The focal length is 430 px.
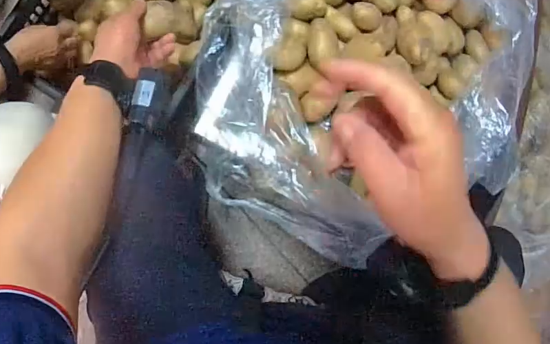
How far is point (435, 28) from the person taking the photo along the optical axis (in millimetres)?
610

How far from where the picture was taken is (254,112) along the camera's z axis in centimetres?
57.7

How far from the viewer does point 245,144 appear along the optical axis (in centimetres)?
56.4

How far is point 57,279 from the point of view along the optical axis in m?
0.298

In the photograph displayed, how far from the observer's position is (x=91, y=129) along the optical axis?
370 mm

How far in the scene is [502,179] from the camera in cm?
60.5

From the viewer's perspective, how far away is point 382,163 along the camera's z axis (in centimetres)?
24.6

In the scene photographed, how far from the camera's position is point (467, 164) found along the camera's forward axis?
1.886ft
